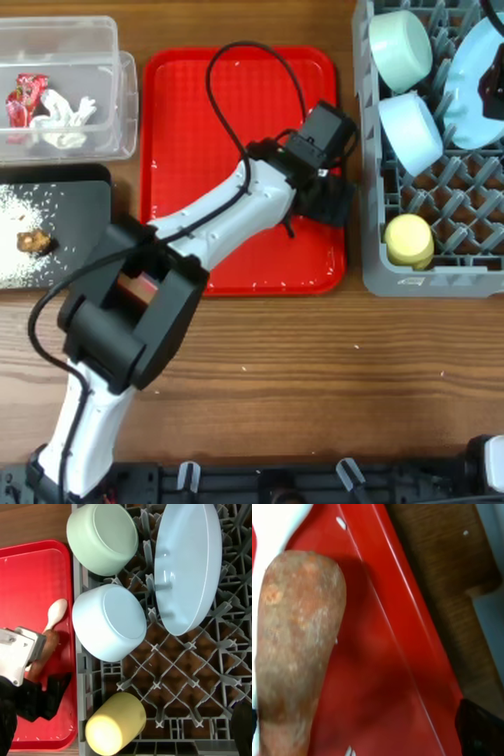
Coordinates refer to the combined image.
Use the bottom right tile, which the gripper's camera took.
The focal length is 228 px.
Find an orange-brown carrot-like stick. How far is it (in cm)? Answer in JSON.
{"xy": [296, 644], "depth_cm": 8.4}
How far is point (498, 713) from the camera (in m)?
0.122
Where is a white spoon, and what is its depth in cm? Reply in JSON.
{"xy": [275, 525], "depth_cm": 10.2}
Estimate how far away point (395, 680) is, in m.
0.115
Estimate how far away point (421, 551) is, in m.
0.114
